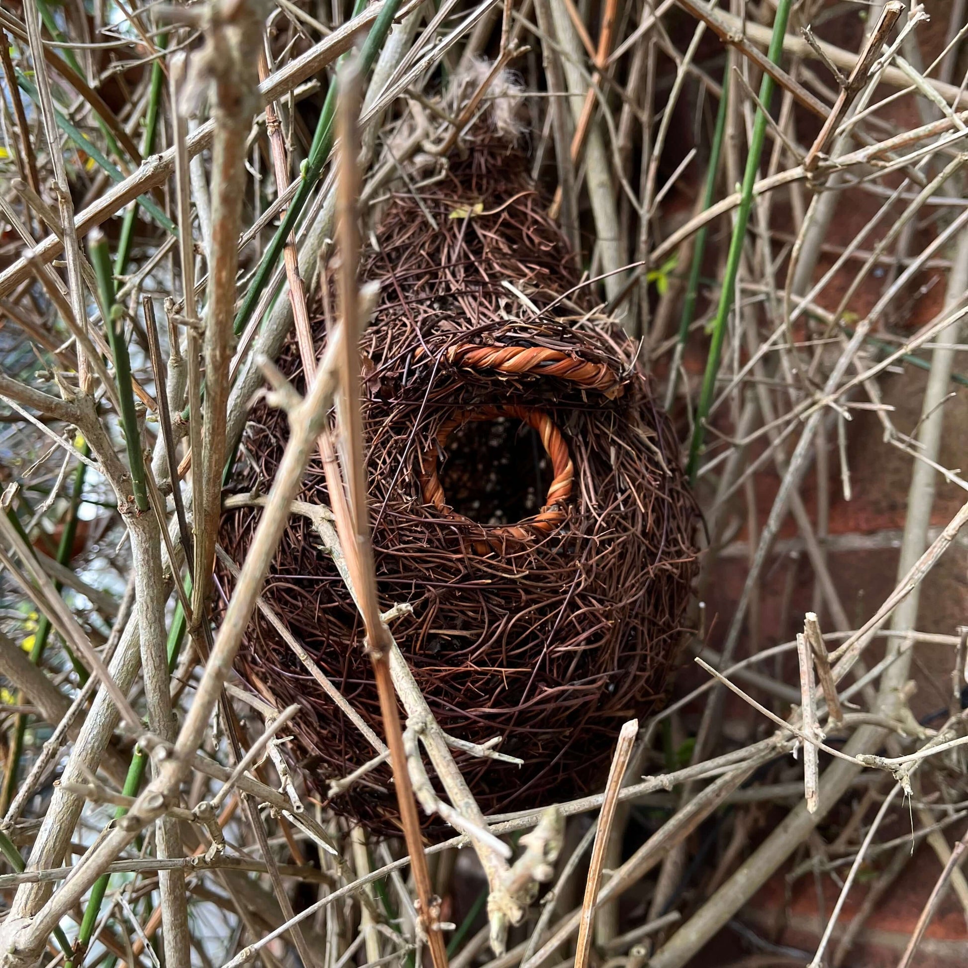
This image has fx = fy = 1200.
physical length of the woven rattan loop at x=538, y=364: 4.8 centimeters.
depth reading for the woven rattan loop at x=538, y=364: 33.5 centimeters.
